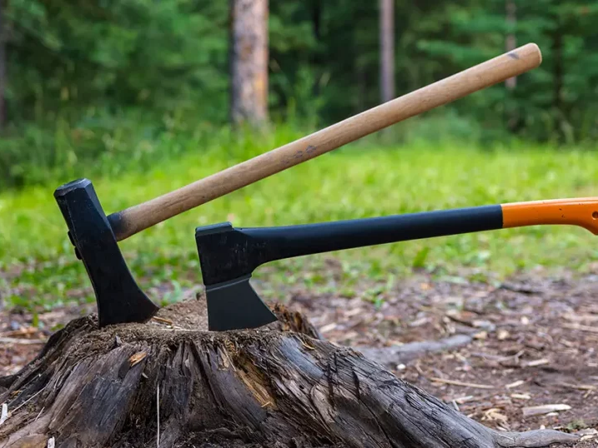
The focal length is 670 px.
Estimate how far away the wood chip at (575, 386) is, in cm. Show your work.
Edges: (554, 384), (596, 389)
Actual span ≈ 18.1 cm
Apparent span = √((596 - 554)² + (389 - 384)²) = 42 px
Distance from the camera = focal length · actual span / apparent span = 670 · 18.1 / 42 = 288.7 cm
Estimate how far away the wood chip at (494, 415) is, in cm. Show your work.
Edges: (482, 413), (508, 418)
Actual span ≈ 10.1 cm
Apparent span = √((508 - 482)² + (418 - 413)²) = 26 px
Distance from the camera = focal length · actual span / apparent span = 670 · 10.1 / 26 = 260.3 cm
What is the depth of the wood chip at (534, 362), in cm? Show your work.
Edges: (522, 365), (549, 360)
Actual span ≈ 13.2 cm
Apparent span = √((549 - 522)² + (365 - 360)²) = 27 px
Distance from the camera = focal length · actual span / apparent span = 670 · 13.2 / 27 = 327.6 cm
